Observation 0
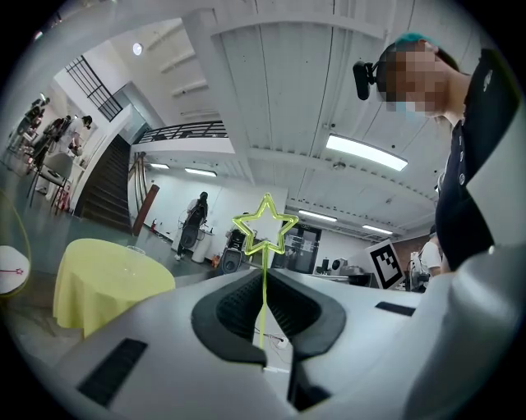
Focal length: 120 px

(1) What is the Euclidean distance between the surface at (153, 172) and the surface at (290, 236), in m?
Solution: 6.69
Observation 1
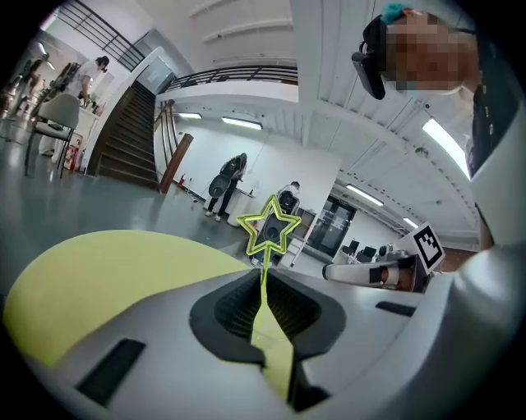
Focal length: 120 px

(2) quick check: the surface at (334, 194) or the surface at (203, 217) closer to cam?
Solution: surface at (203, 217)
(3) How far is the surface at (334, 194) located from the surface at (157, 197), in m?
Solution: 4.72
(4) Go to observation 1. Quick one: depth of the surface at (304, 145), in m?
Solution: 2.56
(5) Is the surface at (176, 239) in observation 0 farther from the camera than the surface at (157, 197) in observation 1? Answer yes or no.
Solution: yes
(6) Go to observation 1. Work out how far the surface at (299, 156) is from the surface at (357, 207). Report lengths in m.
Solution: 3.14
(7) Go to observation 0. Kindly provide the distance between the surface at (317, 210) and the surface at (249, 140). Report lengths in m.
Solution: 2.91
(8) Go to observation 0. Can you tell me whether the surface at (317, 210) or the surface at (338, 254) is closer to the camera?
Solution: surface at (317, 210)
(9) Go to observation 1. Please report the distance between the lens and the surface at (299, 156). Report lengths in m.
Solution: 2.67
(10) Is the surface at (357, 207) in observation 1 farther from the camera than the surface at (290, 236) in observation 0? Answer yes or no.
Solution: no
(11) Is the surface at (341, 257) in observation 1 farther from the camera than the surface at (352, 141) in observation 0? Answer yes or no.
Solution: yes
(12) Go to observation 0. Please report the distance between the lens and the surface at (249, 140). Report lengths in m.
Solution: 2.13
